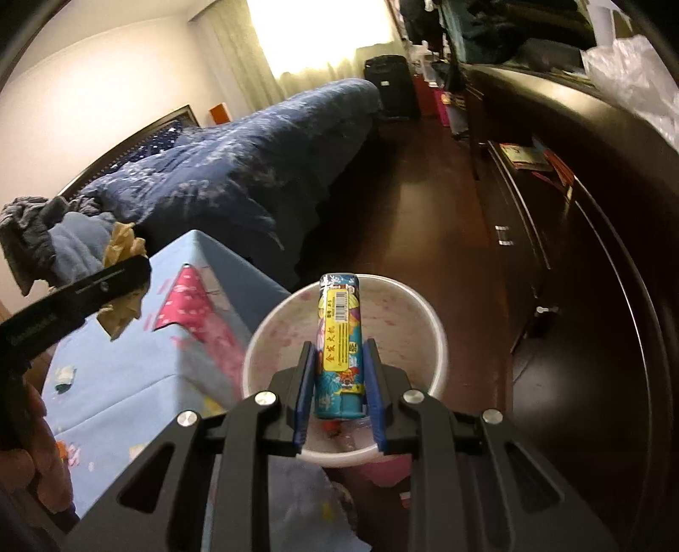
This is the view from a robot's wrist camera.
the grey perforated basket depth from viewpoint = No grey perforated basket in view
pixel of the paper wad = (x=121, y=241)
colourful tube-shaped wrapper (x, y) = (x=340, y=340)
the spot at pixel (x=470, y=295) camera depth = 732 millimetres
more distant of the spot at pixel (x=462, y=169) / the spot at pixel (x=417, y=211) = The spot at pixel (x=462, y=169)
